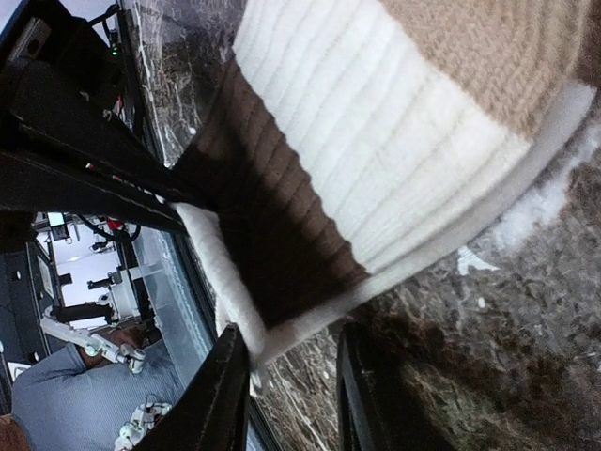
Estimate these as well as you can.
Input: What's the camera depth reading for the point at (184, 88), in centimetres? Reply in plain English.
Output: Around 16.3 centimeters.
Input: Tell me which of the point at (184, 251) and the point at (518, 64) sits nearer to the lens. Reply in plain English.
Output: The point at (518, 64), I think.
Input: Report the depth value at the point at (431, 400). In centimetres, please. Reply in plain English.
Output: I'd estimate 6.9 centimeters.
Input: Distance of the point at (535, 319) from camera < 10 centimeters?
Output: yes
Input: Measured from the camera, is the point at (345, 40) farther than the point at (100, 257)?
Output: no
Input: How far is the point at (535, 319) away from the point at (345, 40), in centimetres? Reply in plain English.
Output: Approximately 6.7 centimeters.
